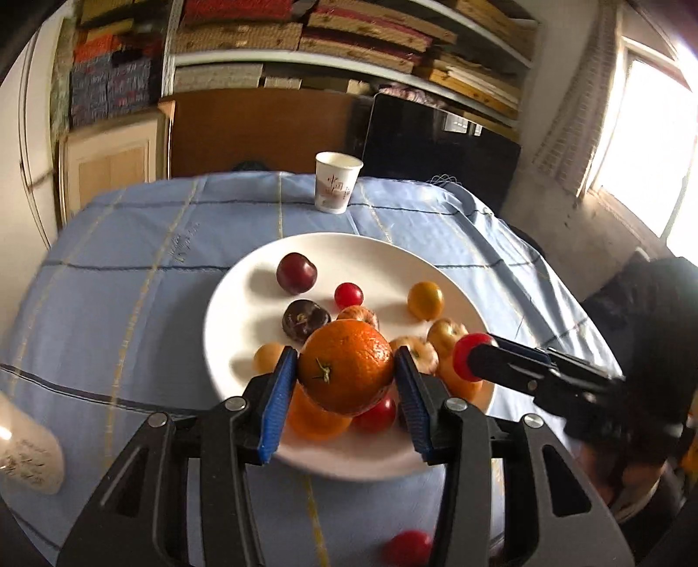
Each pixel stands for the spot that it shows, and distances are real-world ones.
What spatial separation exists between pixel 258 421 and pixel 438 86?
1501mm

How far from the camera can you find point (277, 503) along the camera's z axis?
133 millimetres

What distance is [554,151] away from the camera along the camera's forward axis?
3.317 feet

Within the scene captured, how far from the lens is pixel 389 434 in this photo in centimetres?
17.3

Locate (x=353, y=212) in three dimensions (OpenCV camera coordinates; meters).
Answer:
(0.013, -0.124, 0.432)

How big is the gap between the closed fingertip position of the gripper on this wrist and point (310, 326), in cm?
8.8

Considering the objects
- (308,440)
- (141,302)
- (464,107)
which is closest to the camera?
(308,440)

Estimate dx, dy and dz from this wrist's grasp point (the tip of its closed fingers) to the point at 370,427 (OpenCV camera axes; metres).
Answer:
(0.017, 0.060, 0.034)

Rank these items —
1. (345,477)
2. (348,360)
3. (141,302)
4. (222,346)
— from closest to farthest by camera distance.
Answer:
(348,360) → (345,477) → (222,346) → (141,302)

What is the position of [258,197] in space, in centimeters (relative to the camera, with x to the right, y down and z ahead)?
(-14.5, -15.0, 41.3)

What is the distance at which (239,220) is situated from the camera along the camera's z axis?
14.00 inches

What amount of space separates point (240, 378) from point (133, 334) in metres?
0.125

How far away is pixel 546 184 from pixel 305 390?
170.6cm

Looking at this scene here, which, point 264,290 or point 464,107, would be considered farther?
point 464,107

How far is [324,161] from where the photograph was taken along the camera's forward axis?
1.264 feet

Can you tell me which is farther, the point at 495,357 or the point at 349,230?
the point at 349,230

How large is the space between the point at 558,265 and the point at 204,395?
5.494 ft

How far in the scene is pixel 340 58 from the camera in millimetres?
850

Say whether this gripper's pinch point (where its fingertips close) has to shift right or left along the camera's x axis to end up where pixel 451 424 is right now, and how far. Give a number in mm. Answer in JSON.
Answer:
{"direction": "right", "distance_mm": 34}

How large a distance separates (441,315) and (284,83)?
1.186 meters

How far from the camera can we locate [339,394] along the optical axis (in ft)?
0.342

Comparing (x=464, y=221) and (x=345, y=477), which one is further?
(x=464, y=221)

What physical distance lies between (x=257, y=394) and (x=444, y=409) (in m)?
0.064

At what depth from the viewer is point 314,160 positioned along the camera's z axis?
1.131 m

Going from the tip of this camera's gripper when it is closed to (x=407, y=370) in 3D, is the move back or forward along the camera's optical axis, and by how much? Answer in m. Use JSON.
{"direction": "back", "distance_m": 0.026}

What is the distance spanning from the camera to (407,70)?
0.928 m

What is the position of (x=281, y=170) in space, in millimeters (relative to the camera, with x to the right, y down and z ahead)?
(-291, -534, 1115)
